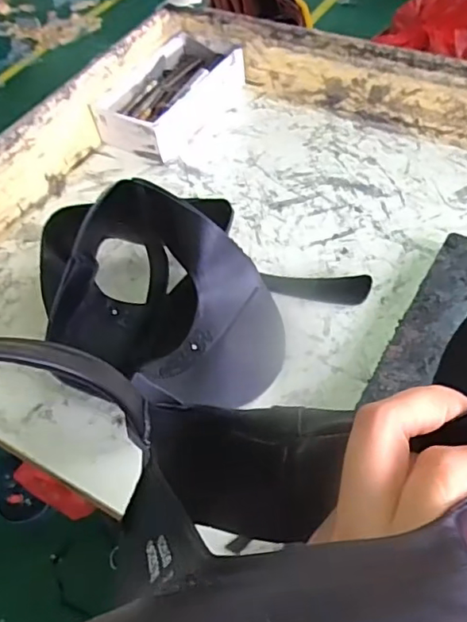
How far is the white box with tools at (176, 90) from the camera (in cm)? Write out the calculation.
Endpoints: (117, 148), (237, 47)
Physical size ~ 19.6 cm
Size in the image = sqrt((237 - 117)**2 + (148 - 47)**2) = 157 px
Focal length ~ 560 px
Distance from the camera = focal length * physical size / size in the image = 560 * 19.6 / 157 = 69.9 cm
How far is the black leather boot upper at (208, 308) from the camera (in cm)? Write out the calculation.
Endpoints: (44, 226), (285, 357)
Physical size ~ 22.6 cm
Size in the image = sqrt((285 - 44)**2 + (357 - 226)**2) = 274 px
Distance from the camera = focal length * physical size / size in the image = 560 * 22.6 / 274 = 46.2 cm
